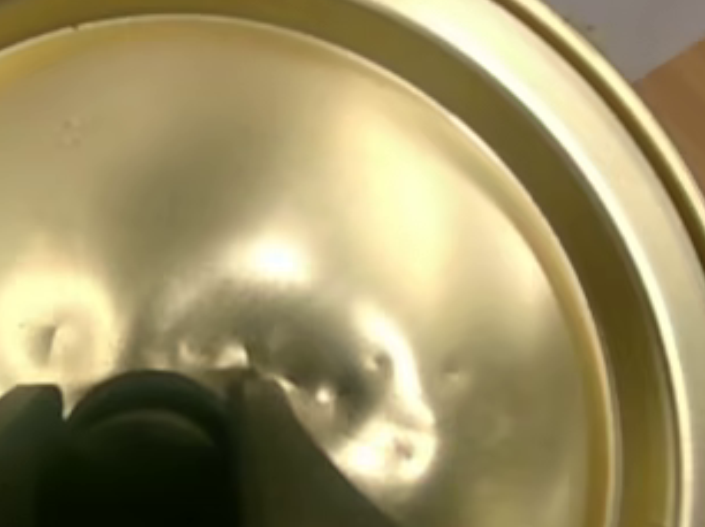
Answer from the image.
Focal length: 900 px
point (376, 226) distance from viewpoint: 14.7cm.
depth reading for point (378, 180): 14.7cm.
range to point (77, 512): 11.2cm.
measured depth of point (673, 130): 53.1cm.
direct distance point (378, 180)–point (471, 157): 1.6cm.
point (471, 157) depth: 14.9cm.
